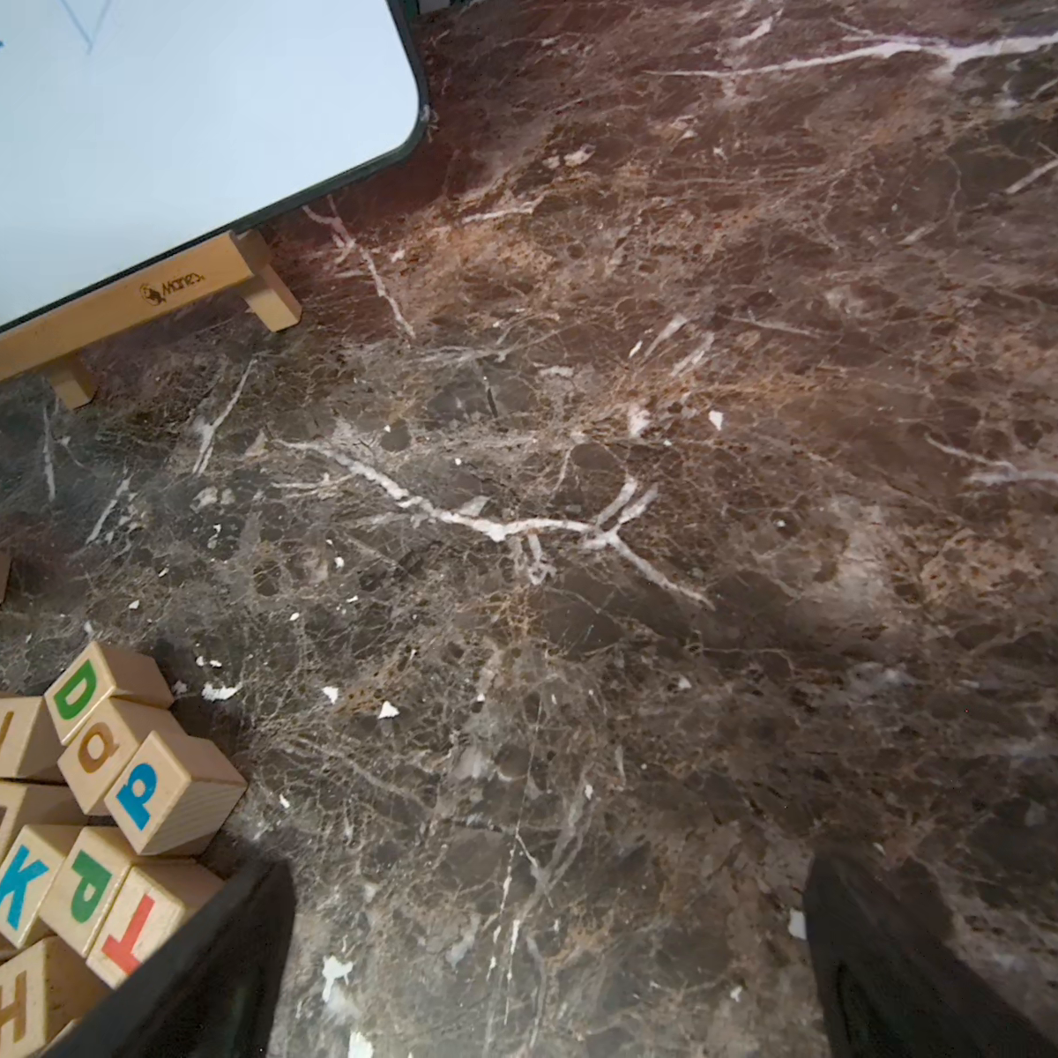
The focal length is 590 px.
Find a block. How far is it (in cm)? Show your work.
Pixel: (174, 795)
Edge pixels: (129, 763), (218, 828)
Size in the image = √((218 - 129)² + (828 - 763)²) = 110 px
Real size ≈ 3.9 cm
Distance = focal length × real size / size in the image = 590 × 3.9 / 110 = 20.9 cm
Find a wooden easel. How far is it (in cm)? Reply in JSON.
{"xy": [227, 262], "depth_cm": 29.0}
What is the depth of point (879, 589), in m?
0.189
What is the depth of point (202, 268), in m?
0.293
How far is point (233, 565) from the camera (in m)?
0.284
